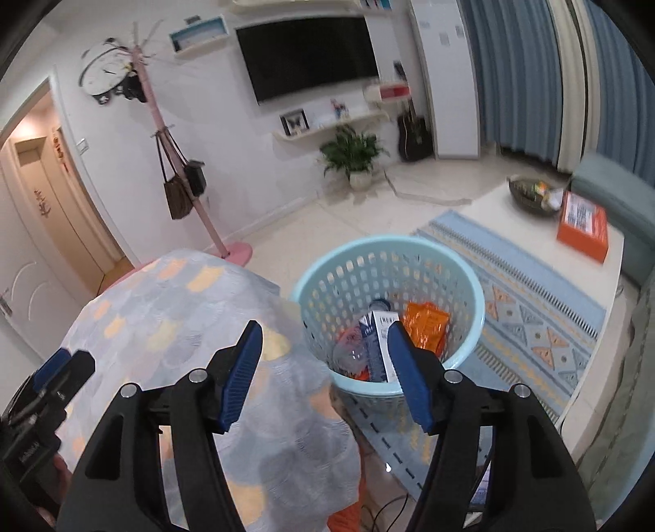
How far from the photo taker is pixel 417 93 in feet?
6.65

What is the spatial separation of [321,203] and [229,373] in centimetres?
203.5

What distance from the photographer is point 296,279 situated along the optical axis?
1422mm

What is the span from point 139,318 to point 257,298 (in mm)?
210

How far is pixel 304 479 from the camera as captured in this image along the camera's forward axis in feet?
0.46

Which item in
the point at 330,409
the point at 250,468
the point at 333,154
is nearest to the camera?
the point at 250,468

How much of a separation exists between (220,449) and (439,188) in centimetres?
209.8

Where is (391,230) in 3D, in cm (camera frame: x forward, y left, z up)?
(155.3, -40.6, 22.8)

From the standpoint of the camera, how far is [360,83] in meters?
1.74

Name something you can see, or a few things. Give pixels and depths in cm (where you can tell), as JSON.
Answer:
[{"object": "orange box", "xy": [582, 221]}, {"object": "dark bowl", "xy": [532, 194], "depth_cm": 72.2}, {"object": "floating shelf", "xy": [328, 126], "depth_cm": 172.1}, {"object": "black guitar", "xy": [416, 131], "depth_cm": 214.5}, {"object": "white refrigerator", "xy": [446, 78], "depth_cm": 165.0}]

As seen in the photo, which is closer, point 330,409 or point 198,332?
point 330,409

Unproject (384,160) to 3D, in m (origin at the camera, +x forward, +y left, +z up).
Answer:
(2.250, -0.549, 1.025)

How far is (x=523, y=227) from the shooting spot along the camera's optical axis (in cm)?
70.0

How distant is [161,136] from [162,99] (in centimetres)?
37.5

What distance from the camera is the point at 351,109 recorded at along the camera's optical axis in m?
1.84

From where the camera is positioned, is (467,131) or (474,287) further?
(467,131)

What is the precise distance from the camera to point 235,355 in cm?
8.8

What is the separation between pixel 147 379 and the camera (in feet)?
0.69
